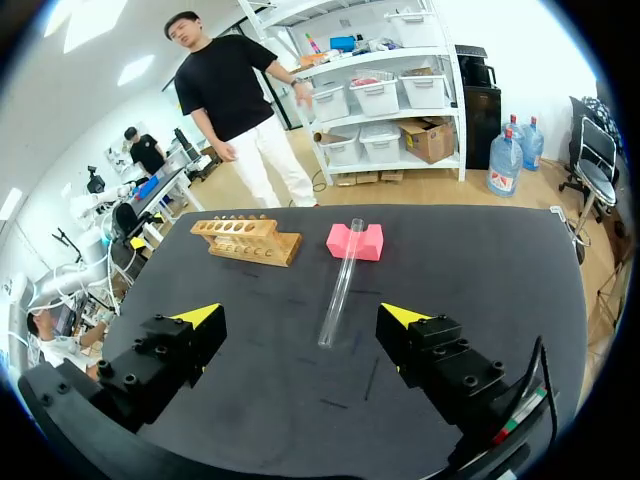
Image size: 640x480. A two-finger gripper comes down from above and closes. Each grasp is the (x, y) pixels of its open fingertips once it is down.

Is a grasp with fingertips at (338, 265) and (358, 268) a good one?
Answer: Yes

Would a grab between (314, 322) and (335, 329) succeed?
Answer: No

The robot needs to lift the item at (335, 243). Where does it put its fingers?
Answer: [[329, 252], [383, 256]]

